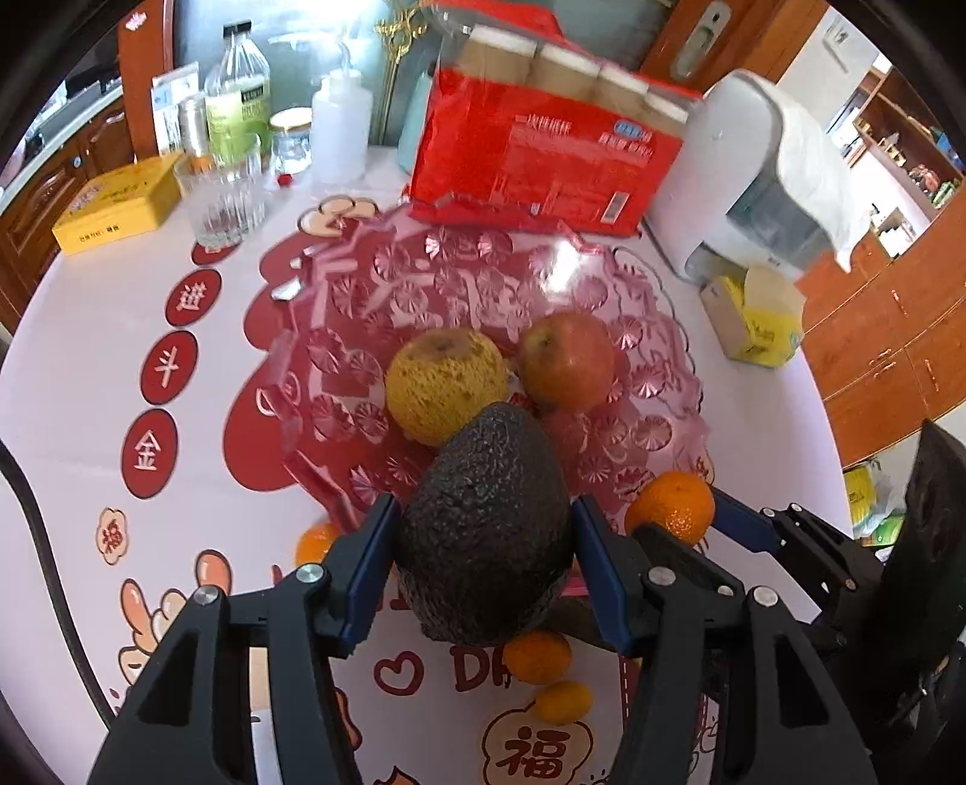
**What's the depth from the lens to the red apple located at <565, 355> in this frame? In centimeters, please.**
approximately 22.6cm

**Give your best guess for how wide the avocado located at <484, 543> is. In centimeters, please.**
approximately 5.1cm

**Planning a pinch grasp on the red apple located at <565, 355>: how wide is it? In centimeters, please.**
approximately 6.5cm

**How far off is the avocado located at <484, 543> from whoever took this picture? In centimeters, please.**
approximately 9.1cm

